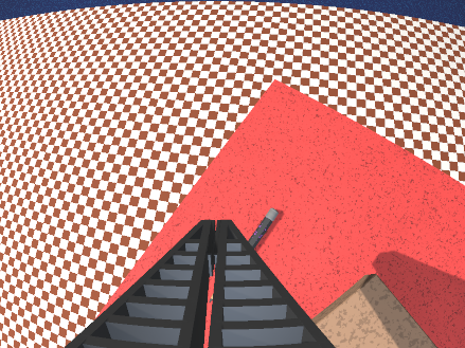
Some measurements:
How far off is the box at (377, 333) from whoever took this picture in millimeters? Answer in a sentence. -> From the lens, the box is about 187 mm away.
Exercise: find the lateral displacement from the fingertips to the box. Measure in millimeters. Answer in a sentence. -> With respect to the gripper tips, the lateral displacement of the box is 105 mm right.
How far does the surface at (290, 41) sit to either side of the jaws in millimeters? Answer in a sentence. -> Measured sideways from the fingers, the position of the surface at (290, 41) is 69 mm right.
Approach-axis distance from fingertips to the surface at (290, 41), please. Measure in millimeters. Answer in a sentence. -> The fingertips would draw level with the surface at (290, 41) after a forward move of 231 mm.
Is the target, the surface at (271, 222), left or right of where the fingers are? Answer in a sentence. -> Compared with the jaws, the surface at (271, 222) is off to the right.
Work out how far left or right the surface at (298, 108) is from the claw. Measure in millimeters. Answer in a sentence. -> The side-to-side move that centers the gripper on the surface at (298, 108) is 67 mm right.
